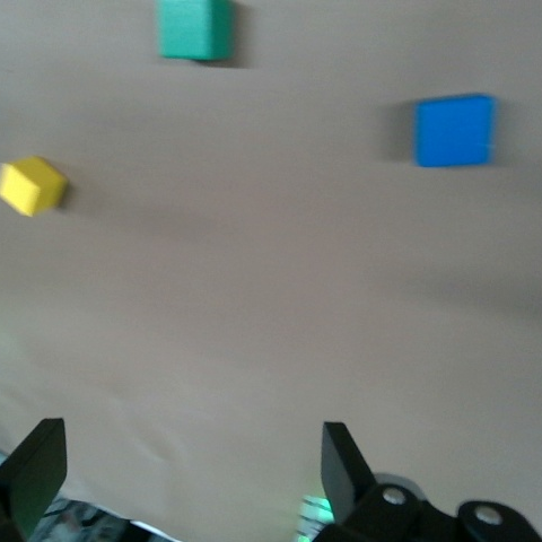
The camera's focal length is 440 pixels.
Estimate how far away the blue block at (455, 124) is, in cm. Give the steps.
Real span ~ 5.1 cm
Endpoints: (455, 96), (455, 165)
Apparent span = 165 - 96 = 69 px
Distance from the camera = focal length * real span / apparent span = 440 * 5.1 / 69 = 32.5 cm
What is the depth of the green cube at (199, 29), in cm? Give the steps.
Real span ~ 6.7 cm
Endpoints: (159, 29), (232, 29)
Apparent span = 232 - 159 = 73 px
Distance from the camera = focal length * real span / apparent span = 440 * 6.7 / 73 = 40.4 cm
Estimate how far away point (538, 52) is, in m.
0.33
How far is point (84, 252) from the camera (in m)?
0.60
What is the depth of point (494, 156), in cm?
37.0
